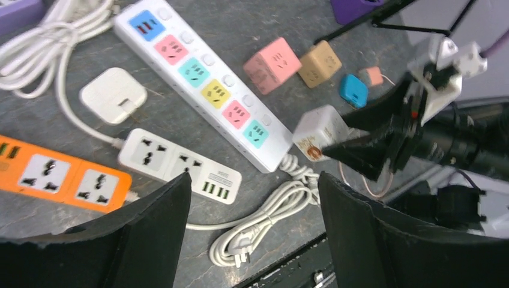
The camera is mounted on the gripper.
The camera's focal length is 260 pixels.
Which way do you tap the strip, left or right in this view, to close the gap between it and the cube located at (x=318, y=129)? Right.
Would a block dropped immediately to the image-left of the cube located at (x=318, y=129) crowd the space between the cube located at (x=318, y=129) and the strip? Yes.
